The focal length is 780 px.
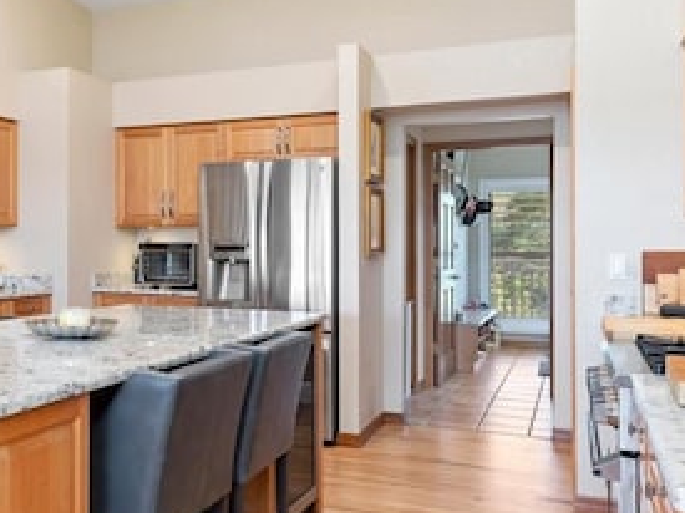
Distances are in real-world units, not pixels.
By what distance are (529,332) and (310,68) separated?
6881mm

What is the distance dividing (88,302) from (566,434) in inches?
129

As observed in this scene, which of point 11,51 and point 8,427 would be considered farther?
point 11,51

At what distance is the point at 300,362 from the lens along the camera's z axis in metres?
2.86

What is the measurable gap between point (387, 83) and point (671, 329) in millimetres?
2626

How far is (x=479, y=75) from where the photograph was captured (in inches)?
196

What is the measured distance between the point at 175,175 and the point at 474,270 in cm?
641

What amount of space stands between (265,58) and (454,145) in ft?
5.50

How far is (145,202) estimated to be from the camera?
5.62 metres

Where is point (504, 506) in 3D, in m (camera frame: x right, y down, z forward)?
(0.73, 1.18, 3.92)

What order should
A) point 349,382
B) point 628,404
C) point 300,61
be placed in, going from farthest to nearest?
point 300,61, point 349,382, point 628,404

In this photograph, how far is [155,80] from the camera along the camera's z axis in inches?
217

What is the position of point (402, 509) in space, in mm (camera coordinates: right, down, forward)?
(252, 1186, 3799)

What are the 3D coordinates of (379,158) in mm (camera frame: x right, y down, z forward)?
(220, -669, 5396)

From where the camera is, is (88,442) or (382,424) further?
(382,424)

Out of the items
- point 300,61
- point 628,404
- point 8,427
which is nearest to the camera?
point 8,427

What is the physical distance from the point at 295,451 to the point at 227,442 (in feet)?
3.92

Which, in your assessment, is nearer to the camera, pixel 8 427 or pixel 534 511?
pixel 8 427

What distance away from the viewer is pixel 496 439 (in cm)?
527

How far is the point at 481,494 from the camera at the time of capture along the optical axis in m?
4.10

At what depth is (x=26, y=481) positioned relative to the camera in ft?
5.17

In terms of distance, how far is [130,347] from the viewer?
91.0 inches

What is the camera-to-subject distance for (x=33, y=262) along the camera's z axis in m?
5.19
